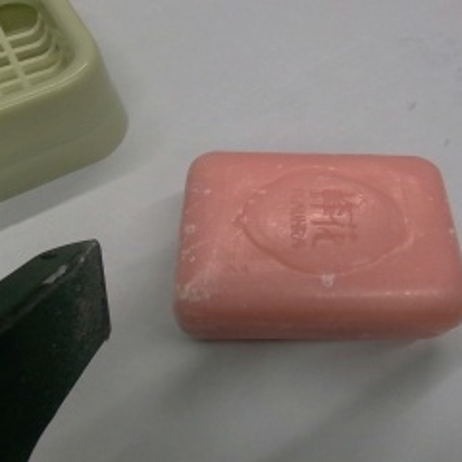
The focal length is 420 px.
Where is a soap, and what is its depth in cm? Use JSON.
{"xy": [322, 247], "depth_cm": 10.6}
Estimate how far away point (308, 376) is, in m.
0.117
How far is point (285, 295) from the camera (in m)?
0.100
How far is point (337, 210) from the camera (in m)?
0.111
